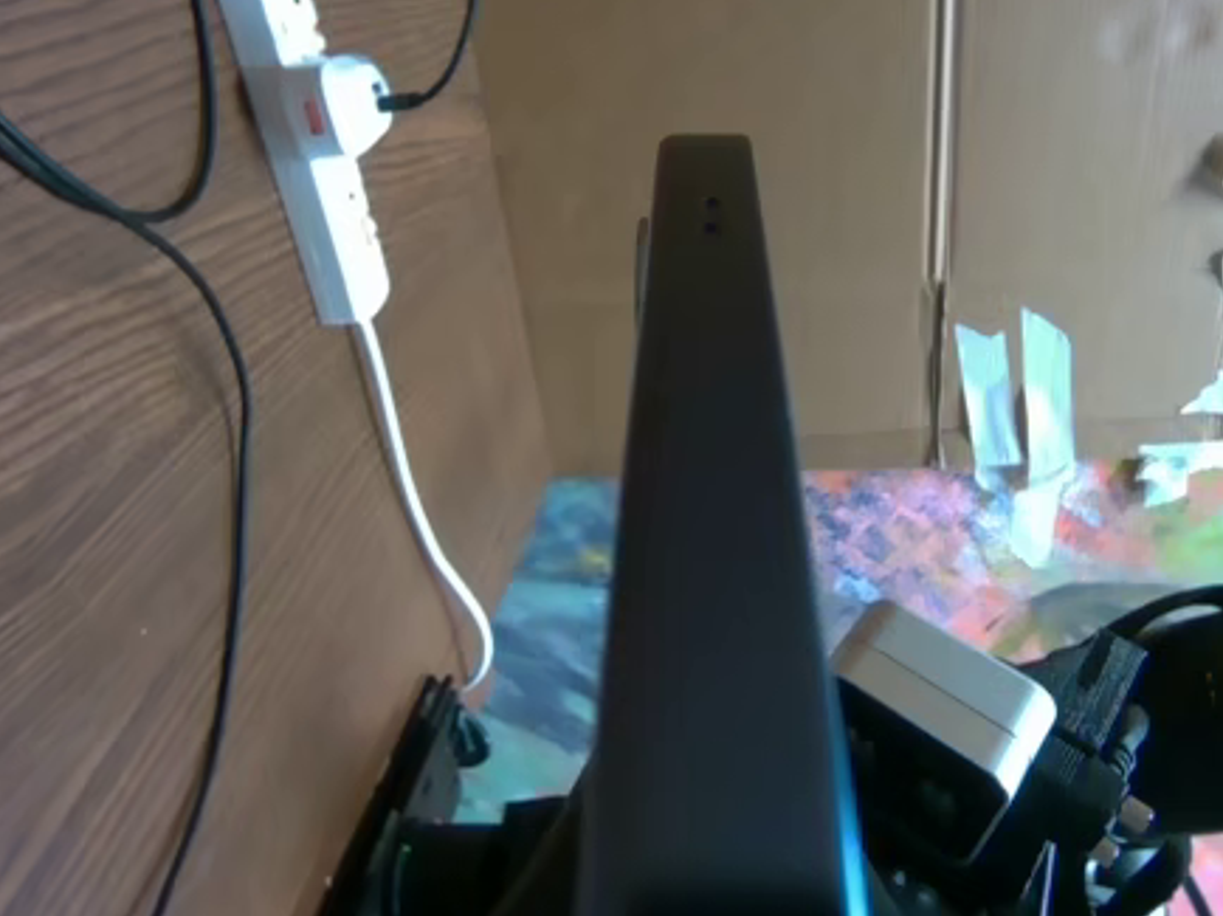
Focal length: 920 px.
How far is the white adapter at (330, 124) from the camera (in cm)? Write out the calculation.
Actual size ≈ 6.4 cm
Opposite edges: (266, 145), (379, 109)
Size in the image = √((379 − 266)² + (145 − 109)²) = 119 px
Depth = focal length × actual size / size in the image = 920 × 6.4 / 119 = 49.5 cm
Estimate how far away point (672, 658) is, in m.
0.068
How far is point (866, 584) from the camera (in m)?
1.137
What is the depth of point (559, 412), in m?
1.041
